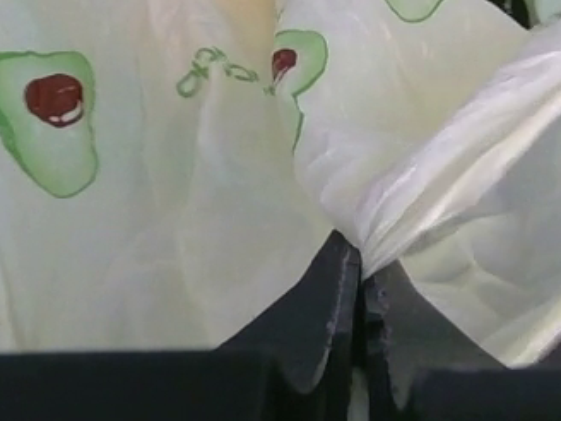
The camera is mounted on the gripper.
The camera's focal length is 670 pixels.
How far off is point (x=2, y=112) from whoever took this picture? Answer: 0.323 m
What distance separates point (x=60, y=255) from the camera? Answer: 0.317 m
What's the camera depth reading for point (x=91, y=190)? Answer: 0.325 m
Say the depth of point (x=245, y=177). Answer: 0.317 m
